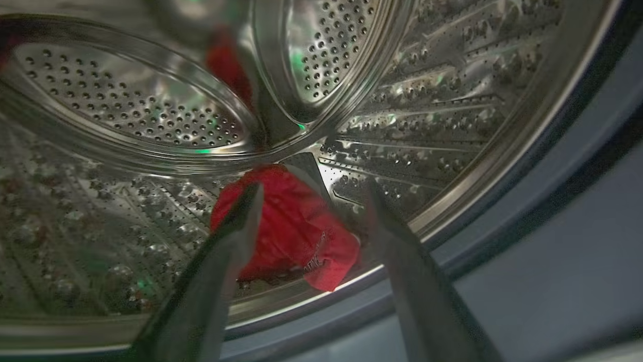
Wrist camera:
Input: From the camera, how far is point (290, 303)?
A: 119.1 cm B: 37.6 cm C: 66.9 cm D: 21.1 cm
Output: D
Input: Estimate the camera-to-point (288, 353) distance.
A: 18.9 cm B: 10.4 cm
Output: A
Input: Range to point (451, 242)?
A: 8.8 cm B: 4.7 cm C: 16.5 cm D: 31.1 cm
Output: C
